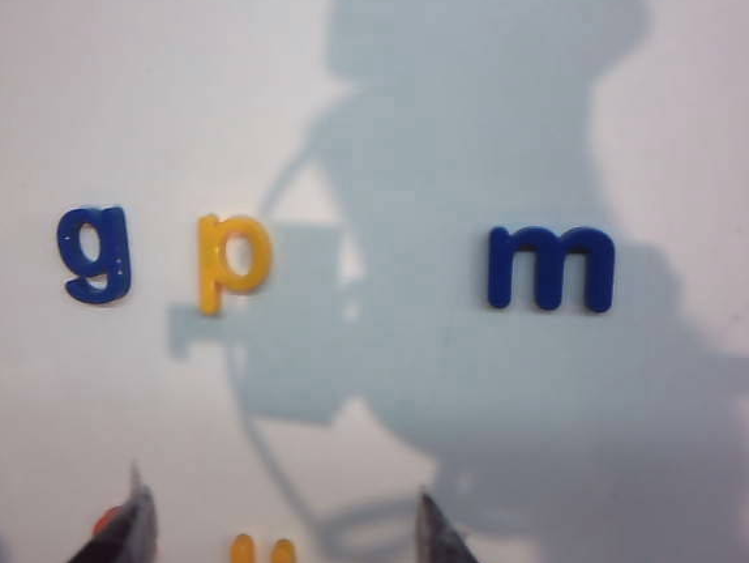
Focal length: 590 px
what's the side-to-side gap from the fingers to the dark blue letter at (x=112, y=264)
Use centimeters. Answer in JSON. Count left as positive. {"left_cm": 6.8}
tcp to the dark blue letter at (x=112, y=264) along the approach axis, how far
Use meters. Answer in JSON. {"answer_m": 0.106}
